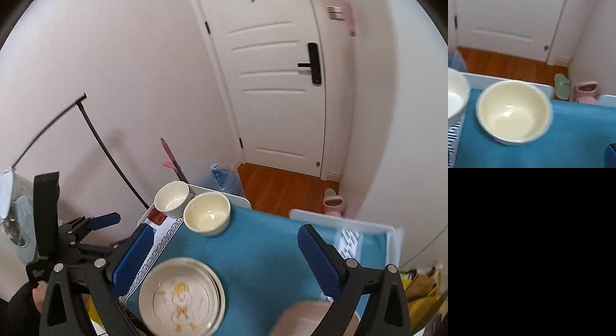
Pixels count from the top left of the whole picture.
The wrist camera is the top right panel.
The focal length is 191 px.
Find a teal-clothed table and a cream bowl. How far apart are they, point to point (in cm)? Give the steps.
Teal-clothed table: at (577, 136), depth ~ 37.1 cm
Cream bowl: at (514, 112), depth ~ 34.5 cm
Offset in the image plane ~ 13.6 cm
Depth offset = 37.1 - 34.5 = 2.6 cm
Straight-line distance = sqrt(offset in the image plane**2 + depth offset**2) = sqrt(13.6**2 + 2.6**2) = 13.8 cm
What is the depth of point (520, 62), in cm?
147.2
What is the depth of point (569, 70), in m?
1.447
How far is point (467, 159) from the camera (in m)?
0.306
